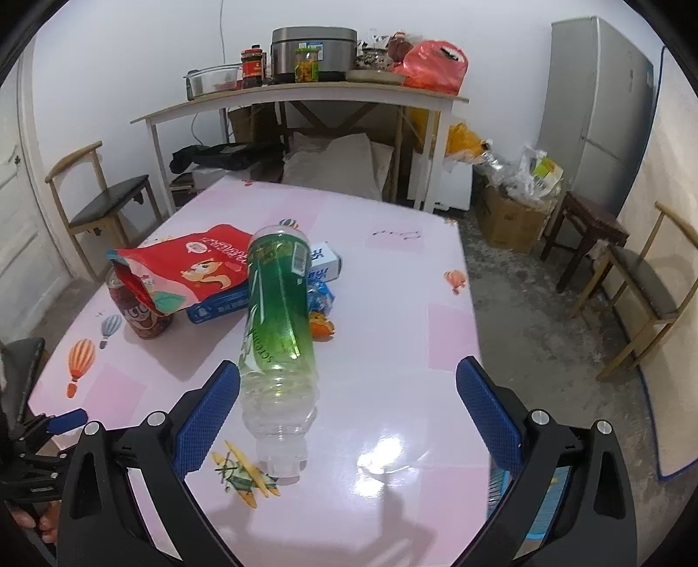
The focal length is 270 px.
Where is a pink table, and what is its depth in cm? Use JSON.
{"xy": [392, 271], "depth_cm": 37.9}
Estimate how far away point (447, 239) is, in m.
0.447
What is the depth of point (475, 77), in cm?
126.1
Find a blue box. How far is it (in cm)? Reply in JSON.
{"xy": [227, 305], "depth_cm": 30.0}
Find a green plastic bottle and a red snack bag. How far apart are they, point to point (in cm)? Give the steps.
Green plastic bottle: at (279, 314), depth ≈ 21.6 cm
Red snack bag: at (191, 266), depth ≈ 27.4 cm
Gap across the image ≈ 13.3 cm
Depth gap = 27.4 - 21.6 = 5.8 cm
Straight-line distance = √(gap across the image² + depth gap²) = √(13.3² + 5.8²) = 14.5 cm
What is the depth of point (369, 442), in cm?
21.0
